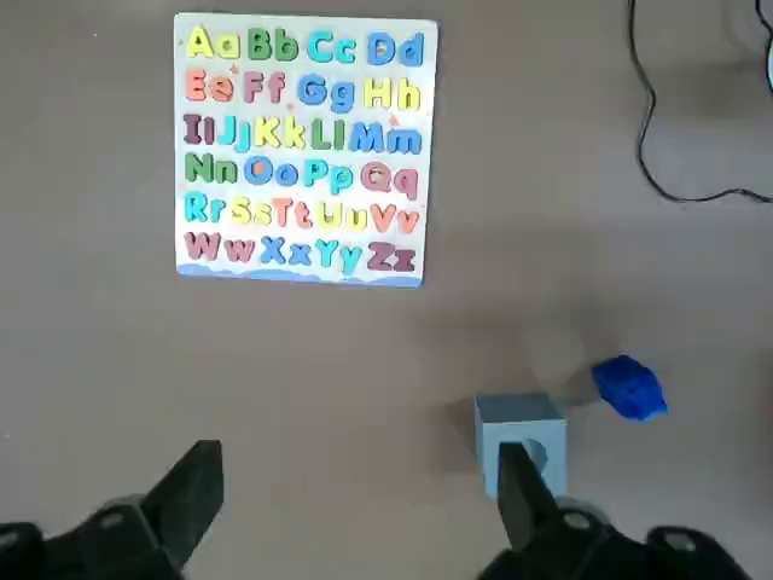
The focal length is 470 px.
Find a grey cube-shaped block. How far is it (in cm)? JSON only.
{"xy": [527, 419], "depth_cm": 51.3}
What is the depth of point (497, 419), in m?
0.519
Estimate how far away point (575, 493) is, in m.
0.609
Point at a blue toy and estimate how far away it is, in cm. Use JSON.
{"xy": [626, 383], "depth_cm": 51.6}
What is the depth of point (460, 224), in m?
0.553
